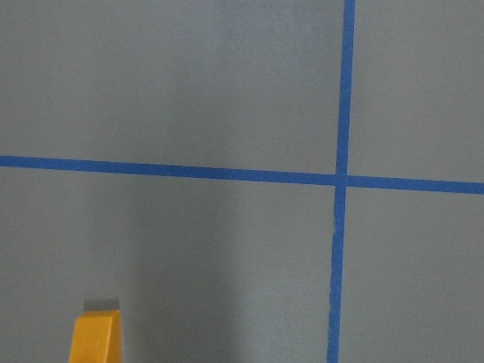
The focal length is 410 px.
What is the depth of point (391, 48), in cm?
36.8
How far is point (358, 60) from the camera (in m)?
0.37
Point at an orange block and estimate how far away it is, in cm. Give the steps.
Location: (96, 342)
Endpoints: (72, 339), (120, 339)
Apparent size = 120 - 72 = 48 px
Real size: about 3.8 cm
Distance from the camera = focal length * real size / apparent size = 410 * 3.8 / 48 = 32.5 cm
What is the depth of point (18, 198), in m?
0.37
